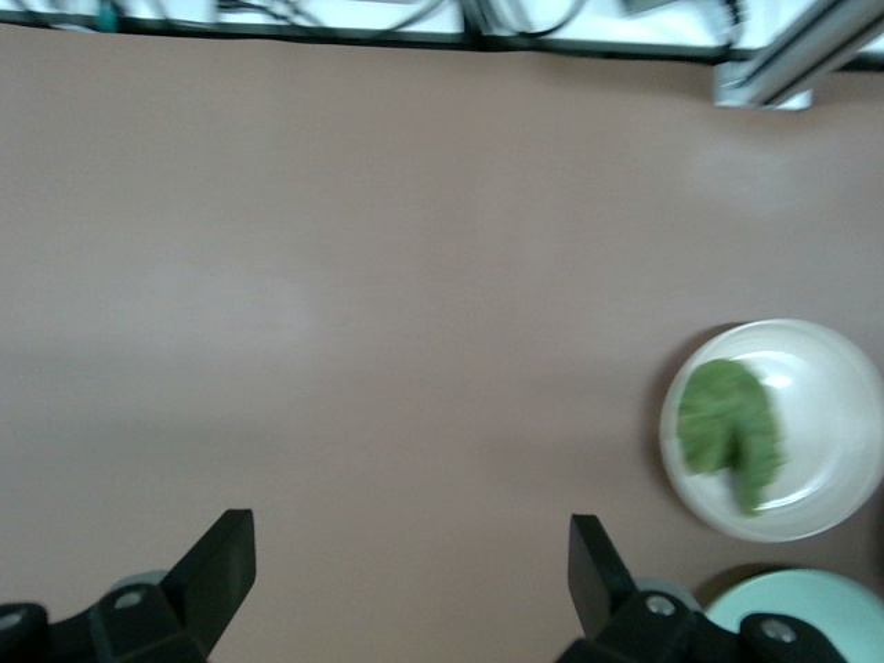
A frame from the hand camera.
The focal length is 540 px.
> Where in the image do you see the lettuce, and how far from the camera (in centimeters)? Answer "not visible" if you can't see it.
[728, 430], 47.5 cm
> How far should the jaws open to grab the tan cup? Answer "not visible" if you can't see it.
not visible
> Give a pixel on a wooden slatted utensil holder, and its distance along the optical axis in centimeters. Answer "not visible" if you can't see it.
not visible
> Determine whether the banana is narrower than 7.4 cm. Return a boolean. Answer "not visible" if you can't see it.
not visible
